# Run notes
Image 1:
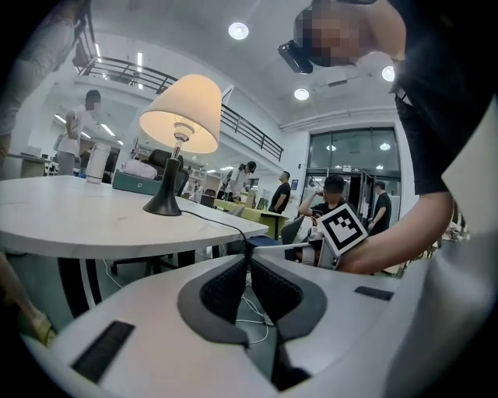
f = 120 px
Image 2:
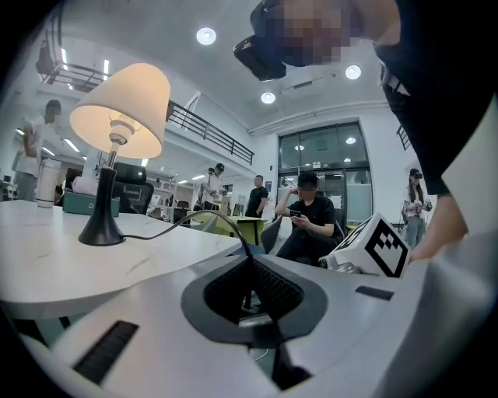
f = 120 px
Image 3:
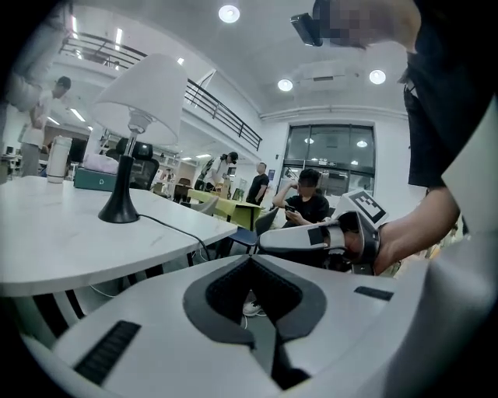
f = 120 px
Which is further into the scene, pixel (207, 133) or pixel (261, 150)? Pixel (261, 150)
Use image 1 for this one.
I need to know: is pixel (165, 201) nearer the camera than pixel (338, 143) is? Yes
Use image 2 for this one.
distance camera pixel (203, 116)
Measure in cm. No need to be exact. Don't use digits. Three hundred thirty centimetres
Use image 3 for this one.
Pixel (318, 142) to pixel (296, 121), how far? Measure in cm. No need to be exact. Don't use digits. One hundred twenty-four centimetres
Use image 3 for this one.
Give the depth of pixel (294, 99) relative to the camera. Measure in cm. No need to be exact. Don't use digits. Three hundred forty centimetres
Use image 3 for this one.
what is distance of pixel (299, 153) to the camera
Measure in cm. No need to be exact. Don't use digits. Four hundred nineteen centimetres
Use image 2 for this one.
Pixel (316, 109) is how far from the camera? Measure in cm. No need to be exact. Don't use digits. Three hundred twenty-nine centimetres
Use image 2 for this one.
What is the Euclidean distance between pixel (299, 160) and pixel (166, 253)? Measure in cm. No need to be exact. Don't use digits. Four hundred eighty-two centimetres
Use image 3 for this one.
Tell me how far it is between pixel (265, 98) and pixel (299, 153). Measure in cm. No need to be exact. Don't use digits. Two hundred seventy-two centimetres
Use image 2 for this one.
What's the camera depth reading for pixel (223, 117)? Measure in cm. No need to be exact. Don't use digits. Three hundred ninety-seven centimetres
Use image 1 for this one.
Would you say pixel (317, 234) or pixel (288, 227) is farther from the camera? Pixel (288, 227)
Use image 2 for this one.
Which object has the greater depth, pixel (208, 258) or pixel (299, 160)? Pixel (299, 160)
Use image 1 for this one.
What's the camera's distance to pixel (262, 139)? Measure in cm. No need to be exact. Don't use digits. Four hundred twenty-three centimetres
